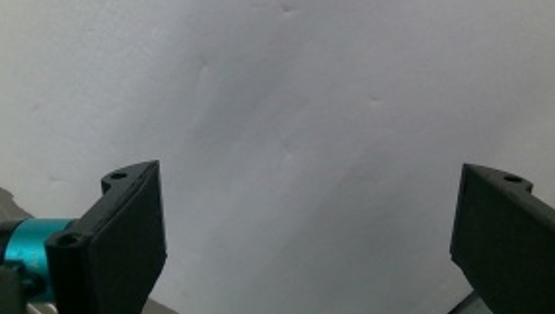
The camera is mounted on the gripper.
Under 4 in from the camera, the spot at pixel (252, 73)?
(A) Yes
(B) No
B

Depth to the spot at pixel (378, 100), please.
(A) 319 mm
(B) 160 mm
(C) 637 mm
B

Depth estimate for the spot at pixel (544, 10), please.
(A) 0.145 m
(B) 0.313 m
A

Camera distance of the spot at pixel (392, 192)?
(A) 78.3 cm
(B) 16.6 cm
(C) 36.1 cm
B

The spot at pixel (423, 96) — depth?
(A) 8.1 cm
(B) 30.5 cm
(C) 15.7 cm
C

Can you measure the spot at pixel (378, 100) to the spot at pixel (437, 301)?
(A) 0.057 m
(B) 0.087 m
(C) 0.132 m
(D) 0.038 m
B

